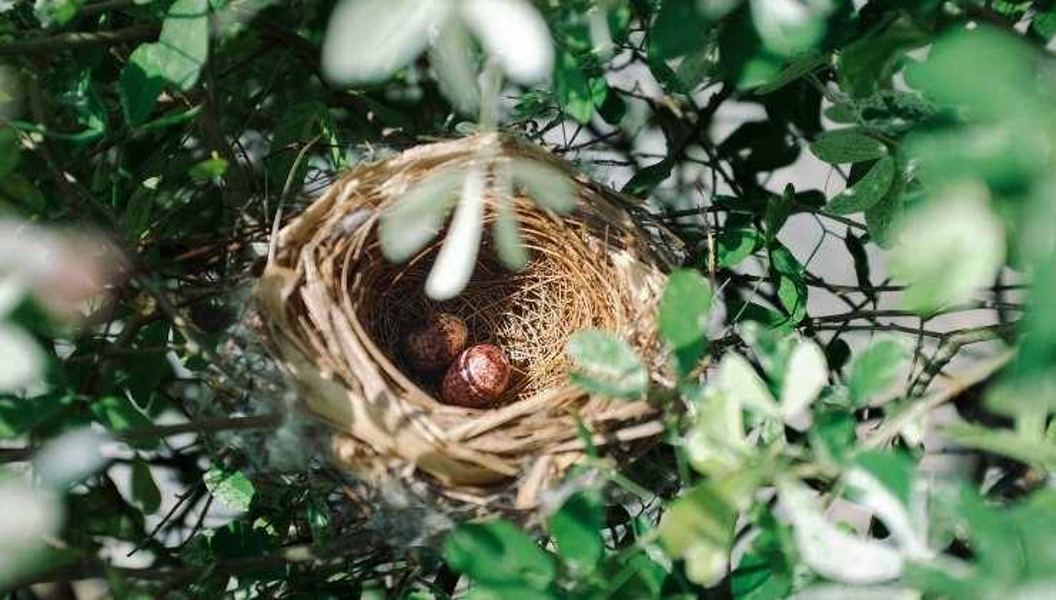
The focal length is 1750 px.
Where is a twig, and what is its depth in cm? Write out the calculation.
Location: (933, 400)
Opposite edges: (862, 445), (1013, 352)
Apparent size = sqrt((1013 - 862)**2 + (445 - 352)**2) = 177 px
Real size ~ 3.8 cm
Distance = focal length * real size / apparent size = 1750 * 3.8 / 177 = 37.6 cm
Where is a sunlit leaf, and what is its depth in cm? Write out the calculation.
Location: (835, 542)
Opposite edges: (778, 495), (889, 580)
Apparent size = sqrt((889 - 778)**2 + (580 - 495)**2) = 140 px
Real size ~ 2.7 cm
Distance = focal length * real size / apparent size = 1750 * 2.7 / 140 = 33.8 cm
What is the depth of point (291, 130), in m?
0.509
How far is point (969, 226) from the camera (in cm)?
30.1
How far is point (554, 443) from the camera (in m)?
0.455
